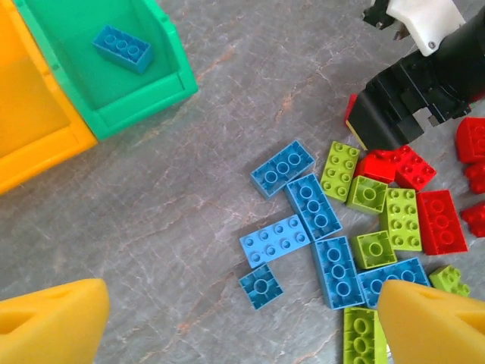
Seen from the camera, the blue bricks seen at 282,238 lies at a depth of 29.4 centimetres.
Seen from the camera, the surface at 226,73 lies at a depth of 37.0 centimetres.
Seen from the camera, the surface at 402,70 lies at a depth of 23.7 centimetres.
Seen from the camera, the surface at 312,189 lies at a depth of 31.2 centimetres.
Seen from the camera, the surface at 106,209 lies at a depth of 31.9 centimetres.
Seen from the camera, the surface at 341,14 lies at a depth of 40.0 centimetres.
